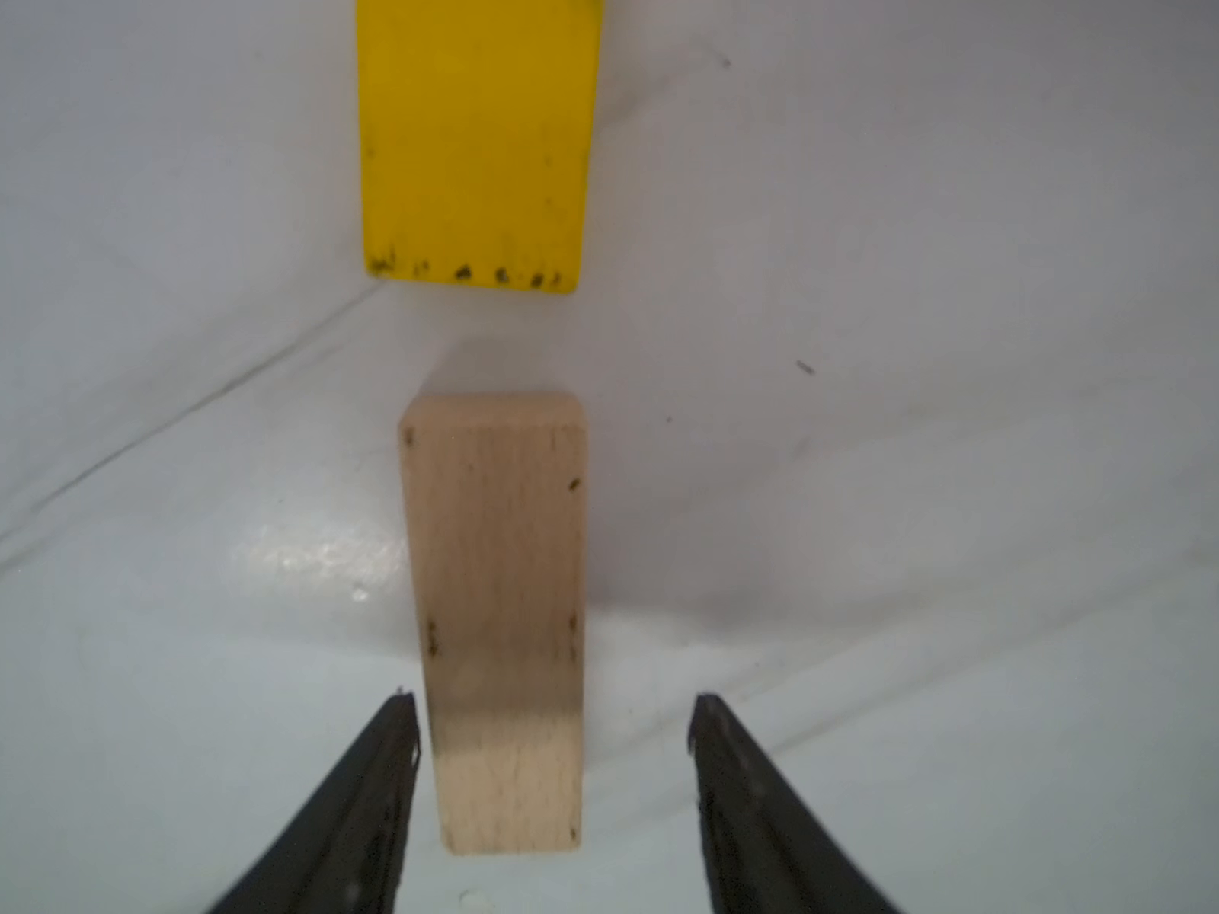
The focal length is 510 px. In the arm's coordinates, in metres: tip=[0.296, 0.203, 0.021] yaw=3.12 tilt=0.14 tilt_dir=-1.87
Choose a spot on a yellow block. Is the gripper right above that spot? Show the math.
Yellow block: pixel (478, 74)
Where the gripper would land: (552, 730)
Offset right in the picture ≈ -0.009 m
Offset up in the picture ≈ 0.097 m
Picture right, in the arm's axes = (cos(yaw), sin(yaw)) = (cos(3.12), sin(3.12)) = (-1.000, 0.022)
Picture up, in the arm's axes = (-sin(yaw), cos(yaw)) = (-0.022, -1.000)
Move = offset right * picture right + offset up * picture up = -0.009 * (-1.000, 0.022) + 0.097 * (-0.022, -1.000) = (0.007, -0.097) m
Target = tip + move = (0.296, 0.203) + (0.007, -0.097) = (0.303, 0.106) m
Length of the move = sqrt(0.007^2 + (-0.097)^2) = 0.097 m
Lined up (within 0.02 m)? 0.097 >= 0.02, so no
